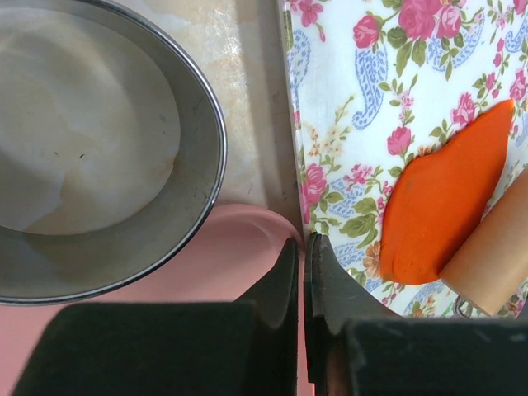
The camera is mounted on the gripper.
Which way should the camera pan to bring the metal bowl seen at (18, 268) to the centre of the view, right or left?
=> left
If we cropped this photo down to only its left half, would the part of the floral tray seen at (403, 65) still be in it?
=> no
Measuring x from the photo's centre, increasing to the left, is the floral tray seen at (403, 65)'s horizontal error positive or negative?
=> negative
